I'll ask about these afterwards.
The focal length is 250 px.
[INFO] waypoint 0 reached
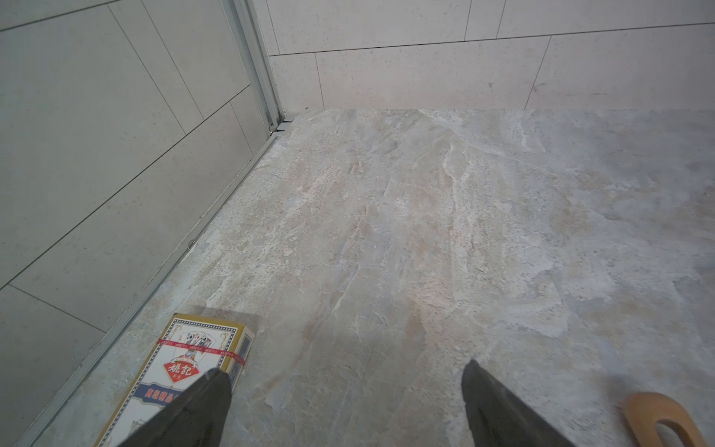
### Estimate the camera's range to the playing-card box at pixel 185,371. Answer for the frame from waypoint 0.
Approx. 15.5 centimeters

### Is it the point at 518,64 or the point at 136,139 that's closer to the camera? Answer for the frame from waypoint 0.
The point at 136,139

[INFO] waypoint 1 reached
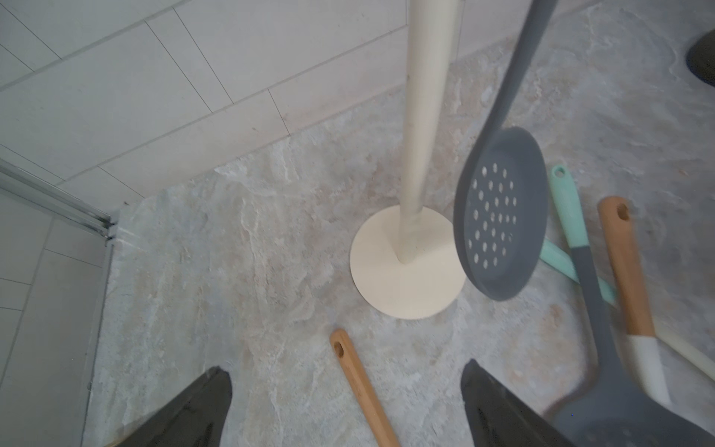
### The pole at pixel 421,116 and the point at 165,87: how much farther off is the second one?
Approx. 22.3 centimeters

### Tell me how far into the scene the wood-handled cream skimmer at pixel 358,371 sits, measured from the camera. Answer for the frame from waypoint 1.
Approx. 25.0 centimeters

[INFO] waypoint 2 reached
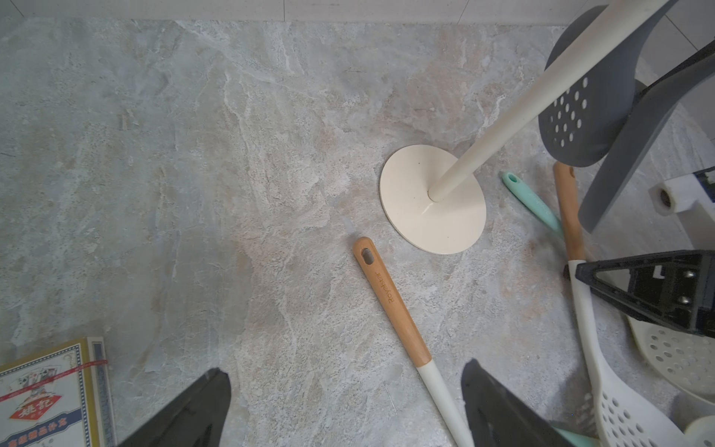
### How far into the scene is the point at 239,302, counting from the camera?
Approx. 22.2 centimeters

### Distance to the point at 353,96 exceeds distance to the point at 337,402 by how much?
Approx. 12.1 centimeters

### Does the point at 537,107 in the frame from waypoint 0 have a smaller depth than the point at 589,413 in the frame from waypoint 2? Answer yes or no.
No

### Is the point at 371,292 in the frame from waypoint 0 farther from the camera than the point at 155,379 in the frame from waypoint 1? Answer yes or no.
No

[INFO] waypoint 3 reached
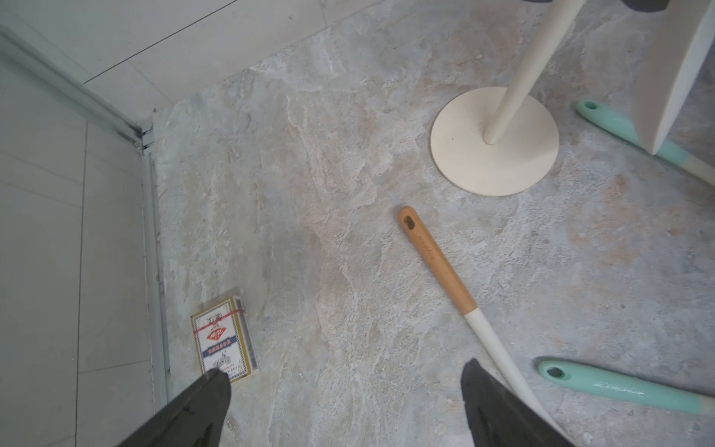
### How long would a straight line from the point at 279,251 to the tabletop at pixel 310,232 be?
Approx. 4.5 centimeters

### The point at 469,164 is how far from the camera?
Approx. 29.6 centimeters

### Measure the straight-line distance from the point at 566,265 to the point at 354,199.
Approx. 23.5 centimeters

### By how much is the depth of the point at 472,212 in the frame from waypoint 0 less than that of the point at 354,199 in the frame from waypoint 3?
8.9 centimeters

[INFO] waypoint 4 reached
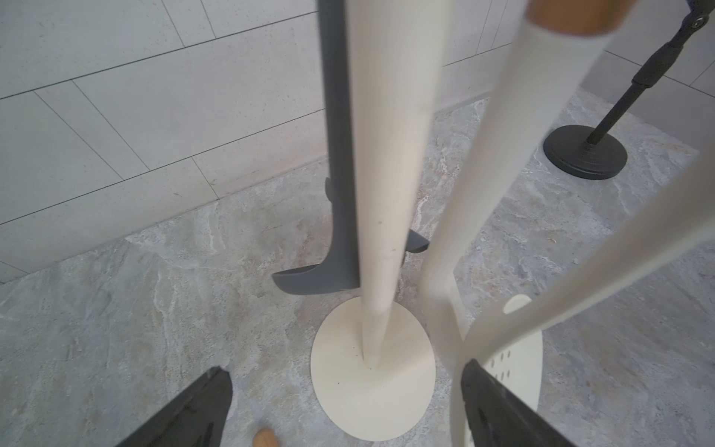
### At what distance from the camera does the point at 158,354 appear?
Approx. 29.9 centimeters

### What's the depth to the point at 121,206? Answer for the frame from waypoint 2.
Approx. 22.8 centimeters

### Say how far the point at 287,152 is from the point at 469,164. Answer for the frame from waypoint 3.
Approx. 24.1 centimeters

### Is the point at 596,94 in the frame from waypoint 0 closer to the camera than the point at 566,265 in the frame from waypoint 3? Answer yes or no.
No

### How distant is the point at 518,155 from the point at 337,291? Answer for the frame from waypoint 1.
Approx. 22.0 centimeters

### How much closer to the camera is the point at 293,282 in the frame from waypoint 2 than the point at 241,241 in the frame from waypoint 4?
13.5 centimeters

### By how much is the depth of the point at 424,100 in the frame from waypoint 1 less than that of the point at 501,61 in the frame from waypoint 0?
20.9 centimeters

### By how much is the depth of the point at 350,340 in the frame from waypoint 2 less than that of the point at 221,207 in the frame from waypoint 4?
17.8 centimeters

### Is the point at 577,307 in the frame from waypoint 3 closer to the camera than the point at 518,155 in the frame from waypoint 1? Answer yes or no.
No

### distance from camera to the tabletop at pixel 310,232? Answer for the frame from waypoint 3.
Approx. 31.8 centimeters

